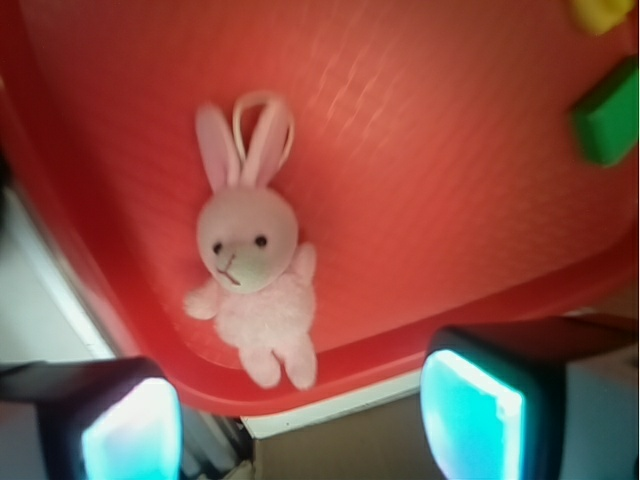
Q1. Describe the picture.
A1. A pink toy bunny with a loop by its ears lies in a red tray, with a green object and a yellow object at the right edge and two gripper fingers with glowing blue-green tips at the bottom.

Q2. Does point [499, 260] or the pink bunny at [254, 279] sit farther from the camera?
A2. point [499, 260]

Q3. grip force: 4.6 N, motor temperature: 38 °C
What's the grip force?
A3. 4.6 N

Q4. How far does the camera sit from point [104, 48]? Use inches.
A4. 4.3

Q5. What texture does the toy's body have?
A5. It looks soft and fluffy.

